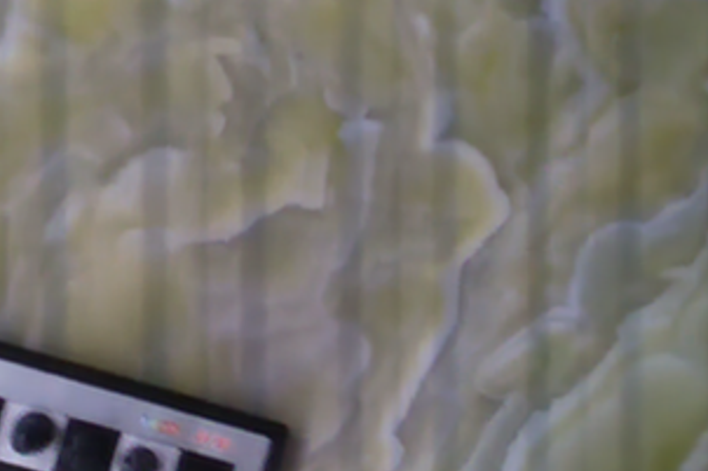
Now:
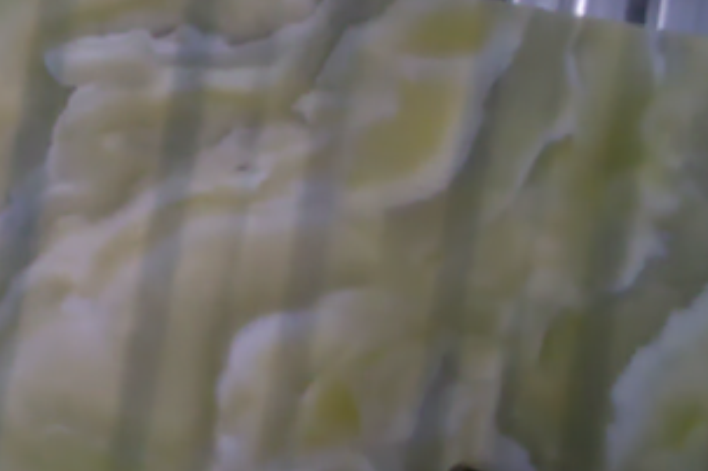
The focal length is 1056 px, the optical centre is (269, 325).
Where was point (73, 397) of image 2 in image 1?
out of view
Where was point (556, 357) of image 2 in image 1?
out of view
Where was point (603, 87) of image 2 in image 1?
out of view
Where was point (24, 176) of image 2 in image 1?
out of view
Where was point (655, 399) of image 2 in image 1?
out of view
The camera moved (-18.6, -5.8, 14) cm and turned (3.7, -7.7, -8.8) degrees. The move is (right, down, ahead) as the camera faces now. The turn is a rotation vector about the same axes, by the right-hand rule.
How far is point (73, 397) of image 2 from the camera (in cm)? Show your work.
Same point in image 1: out of view, so can't triangulate
Estimated depth: about 28.6 cm
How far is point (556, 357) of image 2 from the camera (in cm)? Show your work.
Same point in image 1: out of view, so can't triangulate
Estimated depth: about 28.6 cm
